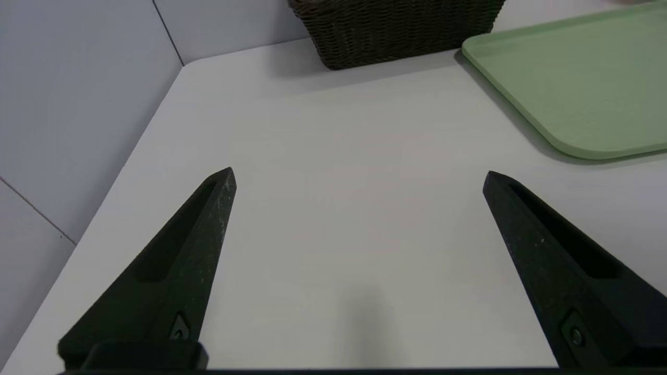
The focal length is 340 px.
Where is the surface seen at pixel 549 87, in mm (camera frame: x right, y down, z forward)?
(233, -110, 358)

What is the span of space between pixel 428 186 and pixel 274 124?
202mm

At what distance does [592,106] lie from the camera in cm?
32.0

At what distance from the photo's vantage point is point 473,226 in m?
0.243

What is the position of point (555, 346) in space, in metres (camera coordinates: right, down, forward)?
(0.057, 0.040, 0.085)

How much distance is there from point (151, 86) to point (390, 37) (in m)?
0.355

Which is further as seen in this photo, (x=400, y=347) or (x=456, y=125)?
(x=456, y=125)

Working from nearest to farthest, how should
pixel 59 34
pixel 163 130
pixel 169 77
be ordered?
pixel 59 34 → pixel 163 130 → pixel 169 77

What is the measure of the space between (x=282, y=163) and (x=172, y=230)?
249 mm

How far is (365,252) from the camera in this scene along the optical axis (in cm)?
24.1

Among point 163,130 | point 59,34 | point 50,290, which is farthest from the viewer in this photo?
point 163,130

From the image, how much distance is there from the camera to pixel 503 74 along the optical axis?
0.392m

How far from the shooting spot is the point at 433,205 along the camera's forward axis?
0.865ft

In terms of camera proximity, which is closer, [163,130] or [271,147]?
[271,147]

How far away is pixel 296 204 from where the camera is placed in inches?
11.39

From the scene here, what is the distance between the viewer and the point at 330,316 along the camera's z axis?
0.690 ft

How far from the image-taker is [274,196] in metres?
0.302

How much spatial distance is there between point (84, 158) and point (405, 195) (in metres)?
0.323

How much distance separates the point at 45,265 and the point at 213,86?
0.326 m

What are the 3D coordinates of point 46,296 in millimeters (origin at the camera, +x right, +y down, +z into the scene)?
(-233, 87, 270)

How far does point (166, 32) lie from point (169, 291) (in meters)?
0.631

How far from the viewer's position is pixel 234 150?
0.367 metres

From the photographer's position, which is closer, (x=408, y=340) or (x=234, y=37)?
(x=408, y=340)
